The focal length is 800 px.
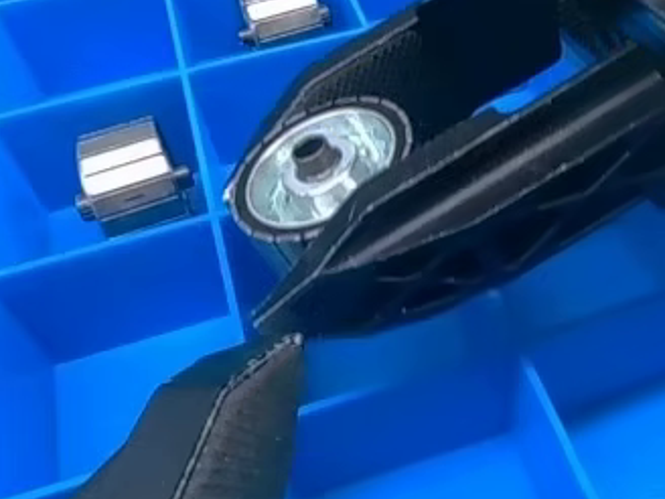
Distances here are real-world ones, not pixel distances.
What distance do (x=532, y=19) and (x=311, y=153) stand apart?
2.19 inches

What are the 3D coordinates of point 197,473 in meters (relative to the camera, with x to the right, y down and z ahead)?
(-0.012, 0.020, 0.072)

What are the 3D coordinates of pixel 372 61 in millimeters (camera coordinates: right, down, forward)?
(9, -38, 166)

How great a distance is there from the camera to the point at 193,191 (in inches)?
8.58

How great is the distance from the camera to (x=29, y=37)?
26.3cm

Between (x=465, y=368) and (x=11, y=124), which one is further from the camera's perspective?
(x=11, y=124)

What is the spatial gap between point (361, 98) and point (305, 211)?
3.3cm

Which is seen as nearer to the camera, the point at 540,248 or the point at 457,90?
the point at 540,248

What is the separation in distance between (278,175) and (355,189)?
27mm

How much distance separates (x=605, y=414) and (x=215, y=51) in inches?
6.60

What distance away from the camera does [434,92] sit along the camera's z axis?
0.562ft

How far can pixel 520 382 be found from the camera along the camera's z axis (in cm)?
16.0

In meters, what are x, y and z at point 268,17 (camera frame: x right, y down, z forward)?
(-0.018, -0.069, 0.246)

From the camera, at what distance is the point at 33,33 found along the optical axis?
0.862 feet

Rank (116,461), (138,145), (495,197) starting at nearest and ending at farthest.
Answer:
1. (116,461)
2. (495,197)
3. (138,145)

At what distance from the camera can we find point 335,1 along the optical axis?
25.3 centimetres

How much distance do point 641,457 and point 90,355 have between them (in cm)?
13.4

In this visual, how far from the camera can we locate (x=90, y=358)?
207 mm

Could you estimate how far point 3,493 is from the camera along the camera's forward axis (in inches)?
6.32

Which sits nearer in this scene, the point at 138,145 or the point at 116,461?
the point at 116,461

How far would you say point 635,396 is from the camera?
0.573ft

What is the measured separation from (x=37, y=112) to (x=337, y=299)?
130 millimetres

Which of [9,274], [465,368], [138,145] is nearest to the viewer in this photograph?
[465,368]
